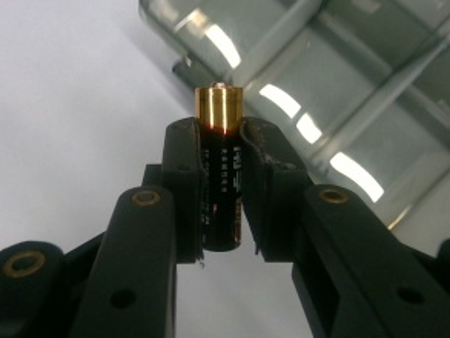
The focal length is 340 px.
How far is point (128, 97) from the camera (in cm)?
17.4
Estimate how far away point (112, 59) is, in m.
0.176
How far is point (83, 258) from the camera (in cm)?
6.8
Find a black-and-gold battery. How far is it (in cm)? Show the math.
Location: (218, 99)
Edge pixels: (218, 83), (218, 251)
Span in the image = 251 - 83 = 168 px
Real span: about 5.4 cm
Depth = focal length * real span / span in the image = 340 * 5.4 / 168 = 10.9 cm
